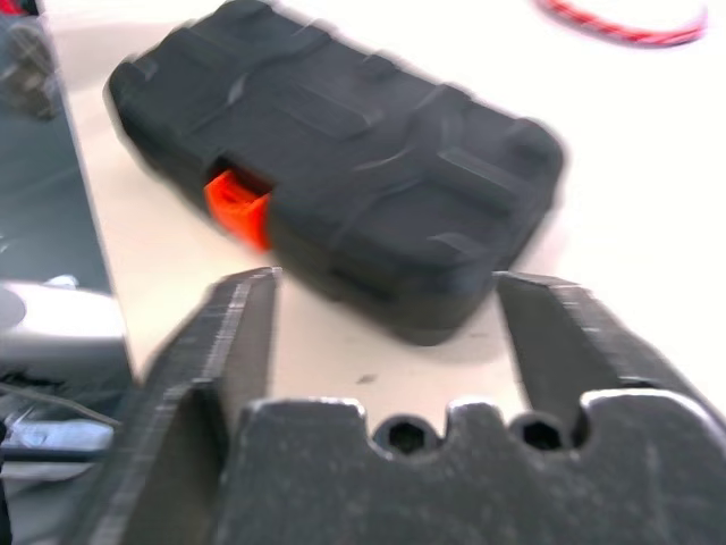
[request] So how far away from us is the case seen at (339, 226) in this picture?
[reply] Roughly 17.8 cm.
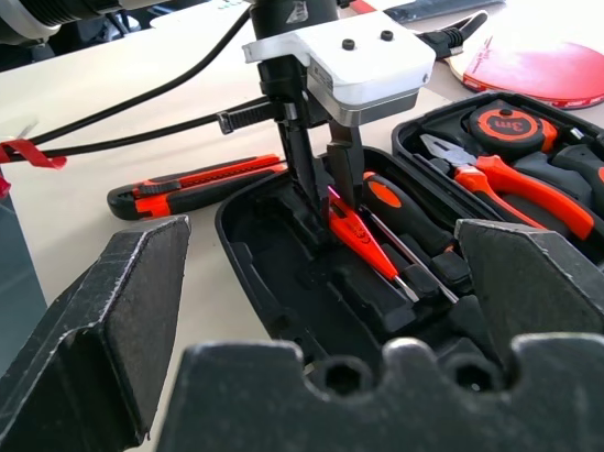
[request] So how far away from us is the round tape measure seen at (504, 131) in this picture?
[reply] Roughly 32.2 cm.
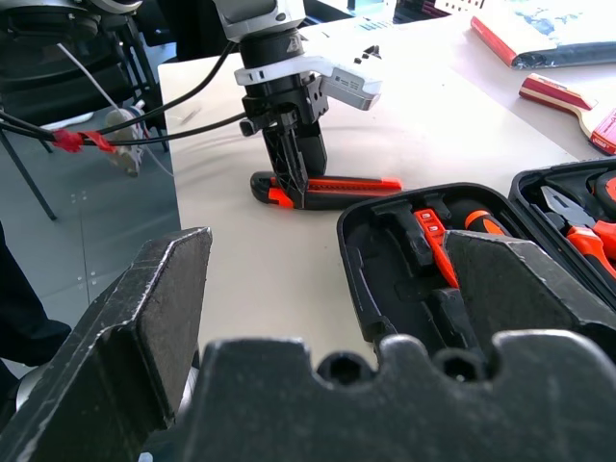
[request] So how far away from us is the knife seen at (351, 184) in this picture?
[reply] Roughly 33.0 cm.
